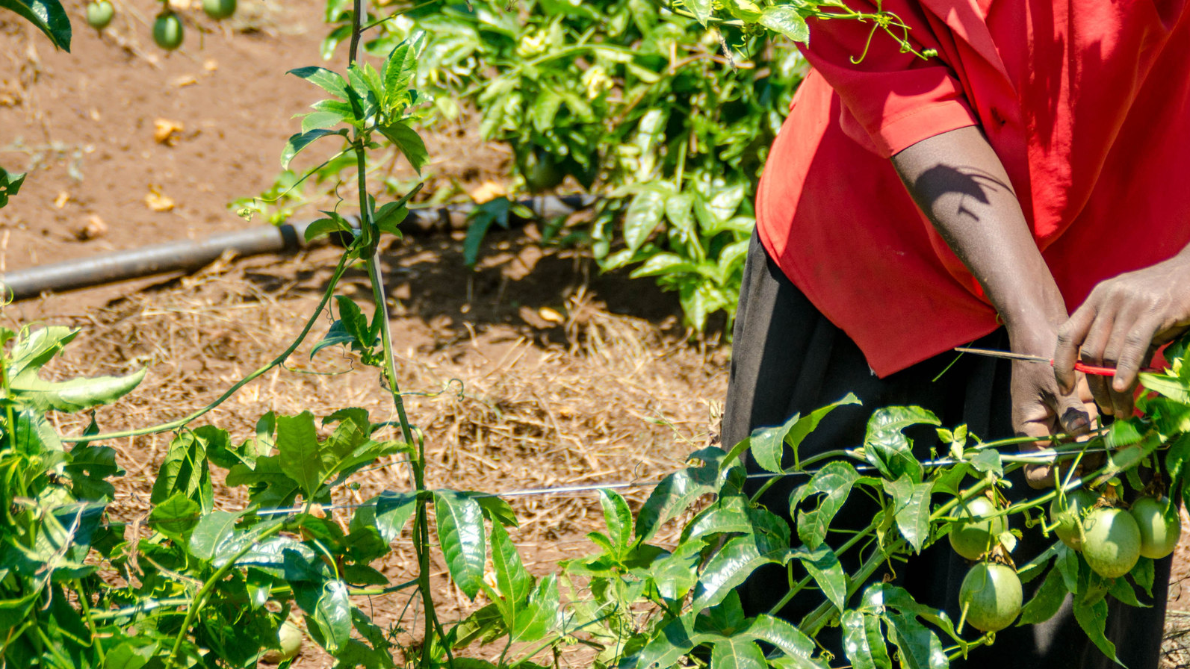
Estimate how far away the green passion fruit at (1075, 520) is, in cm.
361.1
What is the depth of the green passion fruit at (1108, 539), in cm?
358.0
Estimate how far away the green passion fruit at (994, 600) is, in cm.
361.7
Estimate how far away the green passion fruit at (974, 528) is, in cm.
361.2
